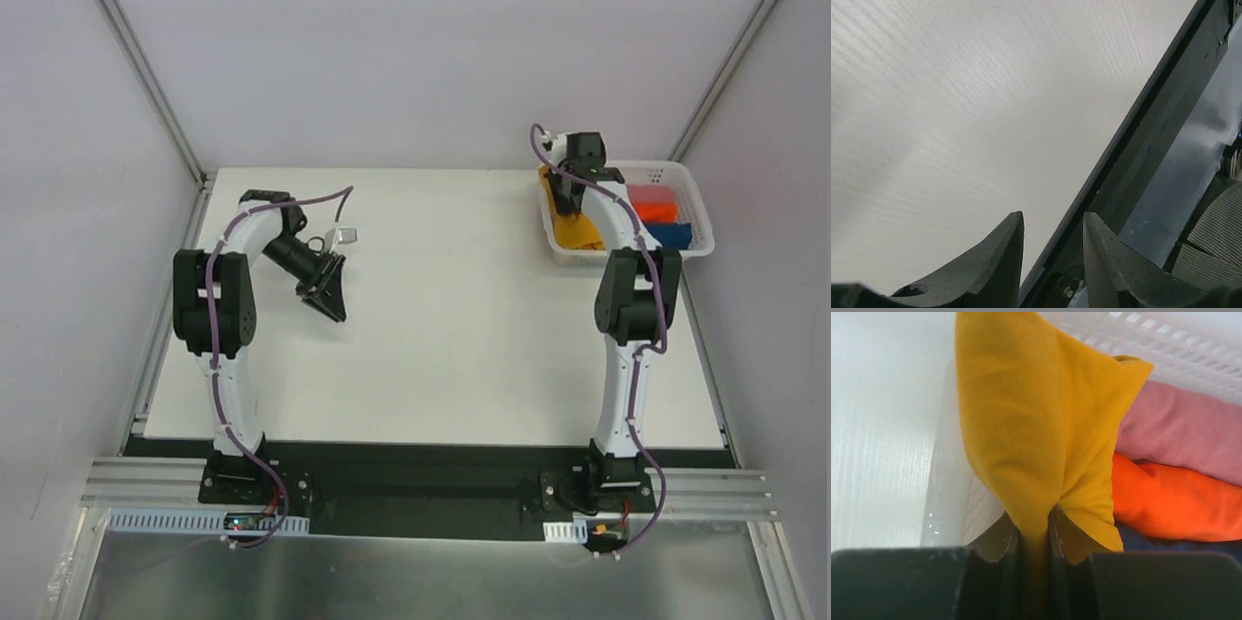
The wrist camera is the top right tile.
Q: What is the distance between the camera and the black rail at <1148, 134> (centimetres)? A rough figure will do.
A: It's 45 cm away.
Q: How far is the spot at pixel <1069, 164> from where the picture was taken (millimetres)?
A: 340 mm, roughly.
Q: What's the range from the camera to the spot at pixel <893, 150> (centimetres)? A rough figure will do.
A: I'd estimate 20 cm.
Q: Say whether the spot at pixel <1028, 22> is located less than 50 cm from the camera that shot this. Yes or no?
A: yes
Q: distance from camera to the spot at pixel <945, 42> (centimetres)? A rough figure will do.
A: Somewhere near 20 cm.
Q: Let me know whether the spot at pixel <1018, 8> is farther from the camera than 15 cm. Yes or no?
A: yes
